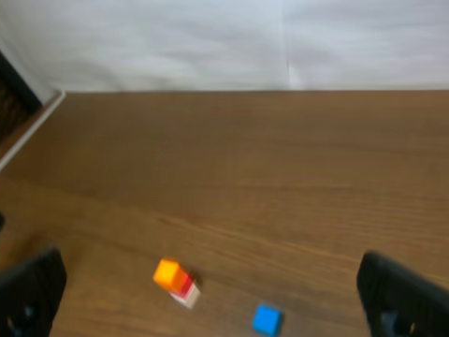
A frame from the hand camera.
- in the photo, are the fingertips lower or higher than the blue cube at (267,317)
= Higher
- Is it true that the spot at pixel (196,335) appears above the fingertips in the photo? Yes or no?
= No
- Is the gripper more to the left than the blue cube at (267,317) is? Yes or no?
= Yes
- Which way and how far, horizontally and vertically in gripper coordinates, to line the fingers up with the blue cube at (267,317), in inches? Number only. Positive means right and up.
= [3, -10]
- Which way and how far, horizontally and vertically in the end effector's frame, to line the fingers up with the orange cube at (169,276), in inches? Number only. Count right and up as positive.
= [-2, -9]
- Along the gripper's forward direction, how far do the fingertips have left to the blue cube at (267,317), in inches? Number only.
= 6
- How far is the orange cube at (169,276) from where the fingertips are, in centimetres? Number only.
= 30
